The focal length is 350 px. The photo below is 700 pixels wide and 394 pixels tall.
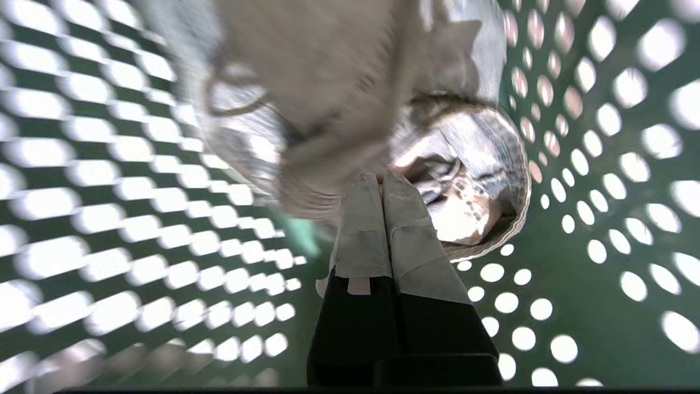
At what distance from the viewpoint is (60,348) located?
0.164 m

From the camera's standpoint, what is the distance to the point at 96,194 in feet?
0.626

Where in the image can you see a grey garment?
[328, 98]

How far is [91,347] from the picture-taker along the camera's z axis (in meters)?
0.172

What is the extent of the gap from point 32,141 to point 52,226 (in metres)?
0.042

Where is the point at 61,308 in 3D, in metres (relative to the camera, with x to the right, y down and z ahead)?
(-0.138, 0.053, 0.166)

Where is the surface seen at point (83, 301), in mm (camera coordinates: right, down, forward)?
(-134, 52, 175)

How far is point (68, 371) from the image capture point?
164mm

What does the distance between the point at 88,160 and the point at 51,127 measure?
0.022 m

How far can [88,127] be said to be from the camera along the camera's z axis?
0.192 meters

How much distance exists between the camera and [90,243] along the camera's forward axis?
0.604 ft

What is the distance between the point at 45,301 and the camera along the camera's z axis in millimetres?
162

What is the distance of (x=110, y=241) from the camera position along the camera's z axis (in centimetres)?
19.3

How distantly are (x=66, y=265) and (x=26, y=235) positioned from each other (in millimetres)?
24

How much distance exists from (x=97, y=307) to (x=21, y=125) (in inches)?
3.78
